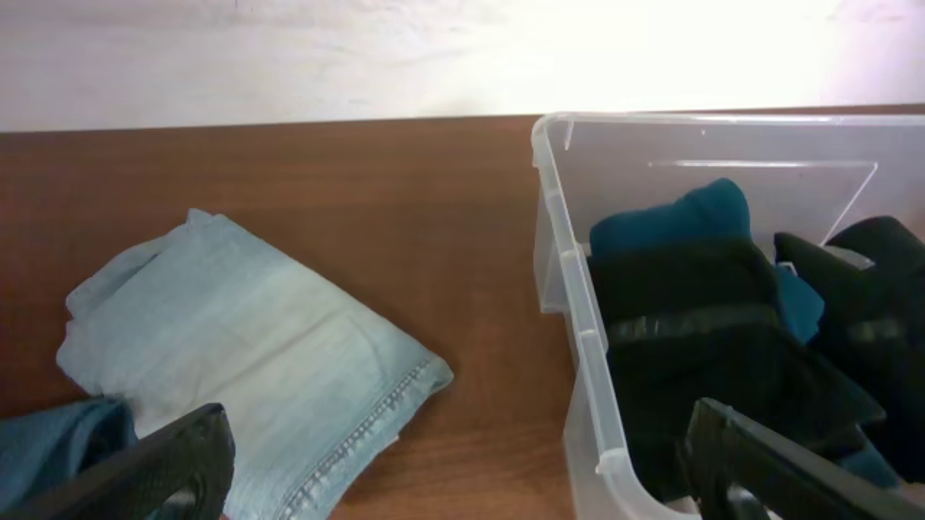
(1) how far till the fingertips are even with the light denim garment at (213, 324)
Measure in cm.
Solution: about 20.7 centimetres
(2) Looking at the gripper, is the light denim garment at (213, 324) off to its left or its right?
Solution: left
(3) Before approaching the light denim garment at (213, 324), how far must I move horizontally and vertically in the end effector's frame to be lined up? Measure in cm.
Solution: 17.8 centimetres left, 11.4 centimetres down
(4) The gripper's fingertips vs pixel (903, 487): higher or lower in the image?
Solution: higher
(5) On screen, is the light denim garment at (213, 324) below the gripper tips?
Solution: no
